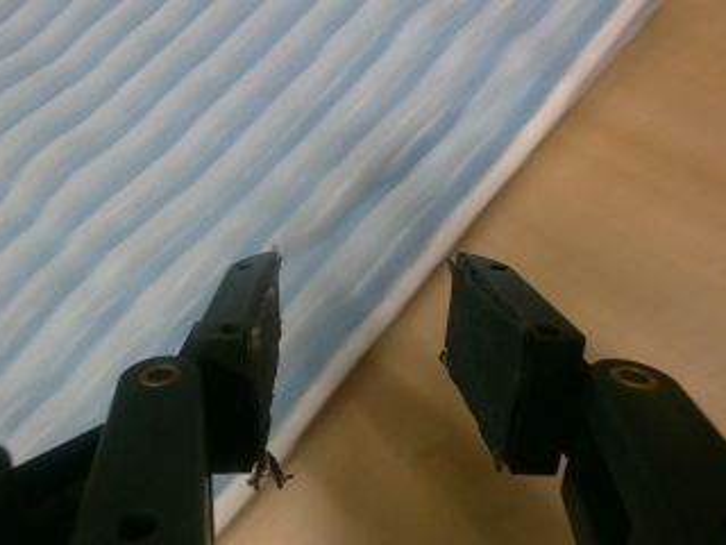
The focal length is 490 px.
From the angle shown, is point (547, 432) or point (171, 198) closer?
point (547, 432)

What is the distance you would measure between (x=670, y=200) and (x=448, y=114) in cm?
7.1

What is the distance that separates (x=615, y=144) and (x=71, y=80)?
205 mm

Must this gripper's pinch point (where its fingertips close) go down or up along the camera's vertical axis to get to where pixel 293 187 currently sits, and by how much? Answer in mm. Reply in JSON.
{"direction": "up", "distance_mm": 35}

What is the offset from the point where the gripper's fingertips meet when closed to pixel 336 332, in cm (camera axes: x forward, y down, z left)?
(3.0, 1.1, 0.6)

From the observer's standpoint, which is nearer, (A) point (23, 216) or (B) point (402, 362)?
(B) point (402, 362)

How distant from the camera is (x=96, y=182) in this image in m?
0.170

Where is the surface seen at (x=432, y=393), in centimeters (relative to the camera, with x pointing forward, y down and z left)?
(13.6, 3.3, -1.8)

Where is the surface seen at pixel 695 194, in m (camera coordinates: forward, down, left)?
(0.153, -0.023, -0.096)

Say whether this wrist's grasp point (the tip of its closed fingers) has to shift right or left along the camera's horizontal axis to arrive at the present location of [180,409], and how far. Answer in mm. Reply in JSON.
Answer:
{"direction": "left", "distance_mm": 21}

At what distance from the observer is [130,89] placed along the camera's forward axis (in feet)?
0.614

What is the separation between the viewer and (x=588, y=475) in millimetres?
69

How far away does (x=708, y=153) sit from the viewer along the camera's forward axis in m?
0.157

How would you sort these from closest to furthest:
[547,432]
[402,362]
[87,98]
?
[547,432] < [402,362] < [87,98]

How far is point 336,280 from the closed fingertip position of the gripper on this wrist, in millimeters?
38

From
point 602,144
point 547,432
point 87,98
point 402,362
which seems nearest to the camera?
point 547,432

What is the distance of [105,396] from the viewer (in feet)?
0.458

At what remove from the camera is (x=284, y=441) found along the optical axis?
0.132 metres

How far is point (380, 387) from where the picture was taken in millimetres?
137

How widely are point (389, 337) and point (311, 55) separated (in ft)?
0.370

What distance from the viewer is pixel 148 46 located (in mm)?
196

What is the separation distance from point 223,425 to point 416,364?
2.93 inches

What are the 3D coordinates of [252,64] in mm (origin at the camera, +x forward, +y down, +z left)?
(187, -80, 43)

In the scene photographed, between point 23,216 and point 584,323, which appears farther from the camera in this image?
point 23,216

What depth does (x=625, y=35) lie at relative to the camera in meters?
0.177

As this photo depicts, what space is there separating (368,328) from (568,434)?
7.4cm

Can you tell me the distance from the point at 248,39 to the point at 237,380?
0.164 meters
